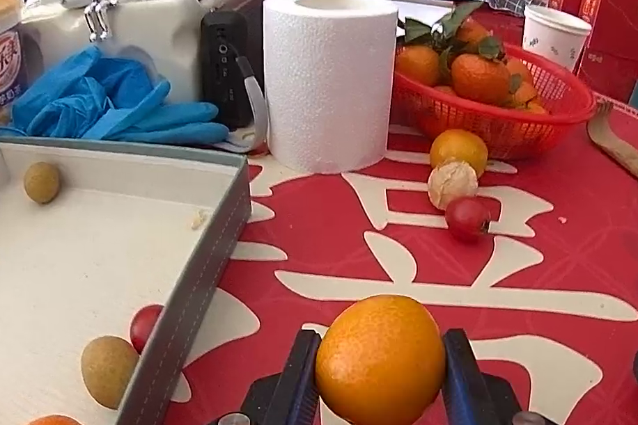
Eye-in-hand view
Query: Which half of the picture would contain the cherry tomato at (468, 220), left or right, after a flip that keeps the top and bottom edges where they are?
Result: left
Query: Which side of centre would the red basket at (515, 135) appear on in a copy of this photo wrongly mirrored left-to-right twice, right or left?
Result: right
